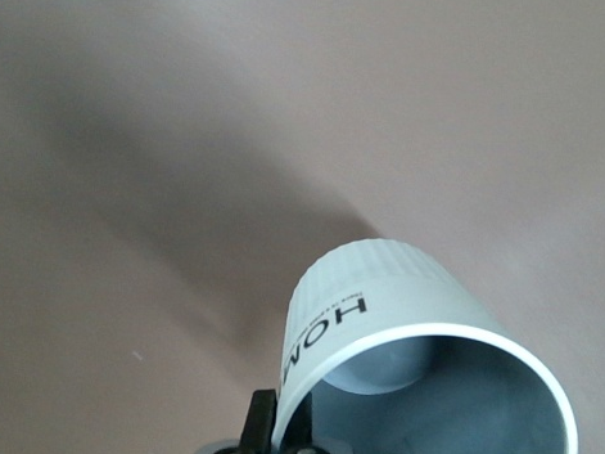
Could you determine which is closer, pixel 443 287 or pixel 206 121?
pixel 443 287

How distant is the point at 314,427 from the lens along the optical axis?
0.663 feet

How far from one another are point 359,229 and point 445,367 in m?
0.09

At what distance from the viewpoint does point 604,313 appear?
10.50 inches

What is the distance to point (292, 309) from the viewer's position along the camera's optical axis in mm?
189

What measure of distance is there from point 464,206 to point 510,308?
6.2cm

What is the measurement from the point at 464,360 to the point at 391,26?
0.18 meters

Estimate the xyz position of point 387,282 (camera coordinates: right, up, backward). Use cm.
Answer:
(2.6, -1.7, -15.4)

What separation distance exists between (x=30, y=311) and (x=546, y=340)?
0.29 m

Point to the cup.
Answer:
(415, 336)

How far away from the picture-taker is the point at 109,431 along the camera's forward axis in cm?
28.9

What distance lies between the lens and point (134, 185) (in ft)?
0.92

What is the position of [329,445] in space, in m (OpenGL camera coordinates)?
(0.007, -0.060, -0.135)

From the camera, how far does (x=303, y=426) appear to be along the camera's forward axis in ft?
0.44

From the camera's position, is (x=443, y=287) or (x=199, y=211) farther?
(x=199, y=211)

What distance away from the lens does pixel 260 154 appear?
0.27 m

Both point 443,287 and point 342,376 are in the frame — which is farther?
point 342,376

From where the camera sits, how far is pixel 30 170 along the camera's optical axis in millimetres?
285
